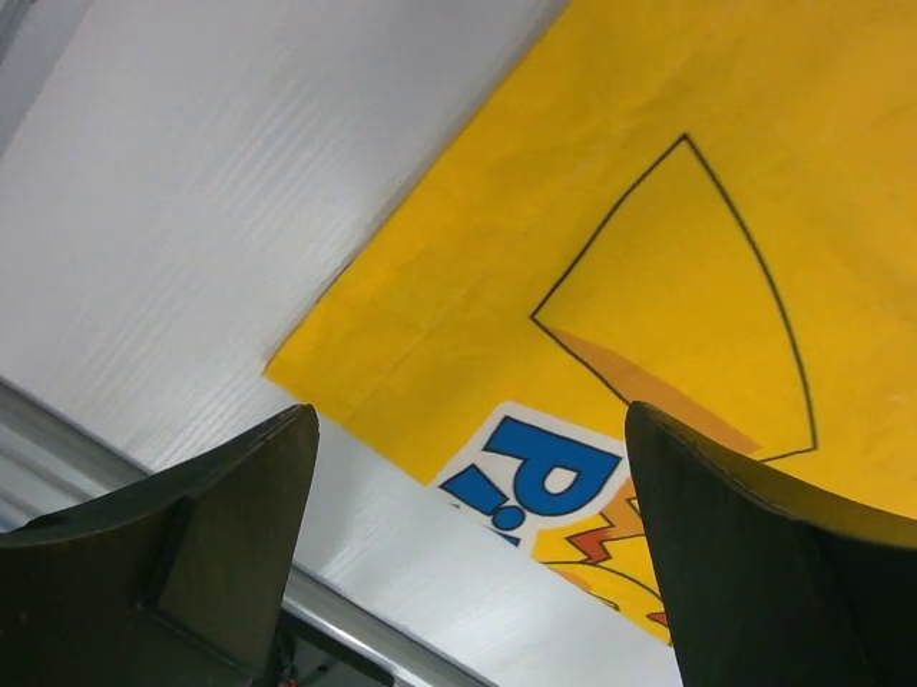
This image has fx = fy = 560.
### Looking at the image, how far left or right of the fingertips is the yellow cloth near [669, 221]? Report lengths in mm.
Around 77 millimetres to the right.

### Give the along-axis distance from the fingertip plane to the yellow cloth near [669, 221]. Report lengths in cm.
10 centimetres more.

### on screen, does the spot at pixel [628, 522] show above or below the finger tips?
The spot at pixel [628, 522] appears below the finger tips in the frame.

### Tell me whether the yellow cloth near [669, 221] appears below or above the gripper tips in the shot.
In the shot, the yellow cloth near [669, 221] is above the gripper tips.

